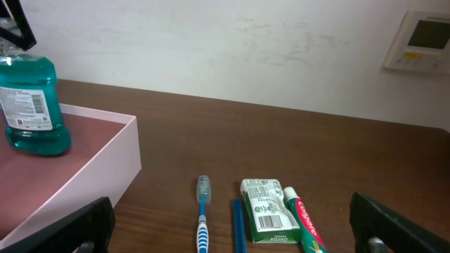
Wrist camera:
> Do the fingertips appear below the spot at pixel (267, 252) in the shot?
No.
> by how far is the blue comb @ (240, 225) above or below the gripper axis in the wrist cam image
151 mm down relative to the gripper axis.
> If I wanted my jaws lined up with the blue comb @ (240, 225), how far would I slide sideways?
That's 20 mm right.
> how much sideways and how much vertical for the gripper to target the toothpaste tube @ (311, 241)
Just 99 mm right and 152 mm down.
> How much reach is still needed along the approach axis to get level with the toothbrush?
169 mm from the fingertips.
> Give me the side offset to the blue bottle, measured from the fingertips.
251 mm left, roughly.
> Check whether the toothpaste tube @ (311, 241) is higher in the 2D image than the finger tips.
No.
